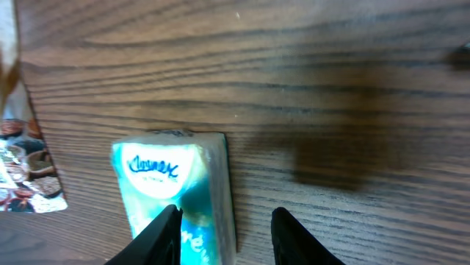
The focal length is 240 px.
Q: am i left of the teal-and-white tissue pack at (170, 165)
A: nope
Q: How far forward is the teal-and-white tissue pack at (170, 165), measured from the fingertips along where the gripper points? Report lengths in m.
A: About 0.014 m, forward only.
